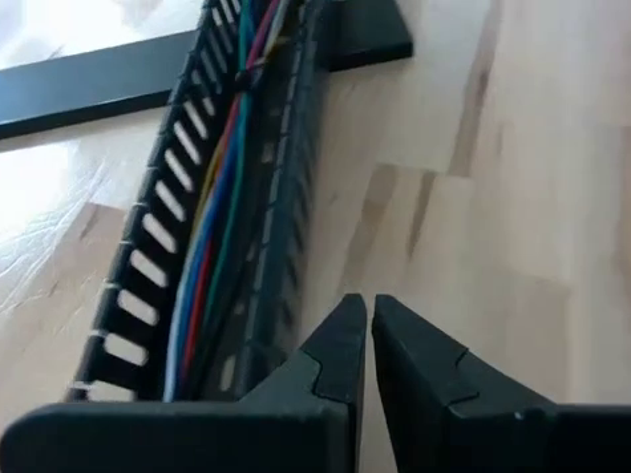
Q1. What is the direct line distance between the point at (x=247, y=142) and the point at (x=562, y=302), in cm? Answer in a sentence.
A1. The distance separating the point at (x=247, y=142) and the point at (x=562, y=302) is roughly 15.6cm.

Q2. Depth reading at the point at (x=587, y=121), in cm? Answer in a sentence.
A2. The point at (x=587, y=121) has a depth from the camera of 20.2cm.

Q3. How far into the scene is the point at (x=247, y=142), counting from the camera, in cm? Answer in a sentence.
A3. The image puts the point at (x=247, y=142) at a depth of 21.3cm.

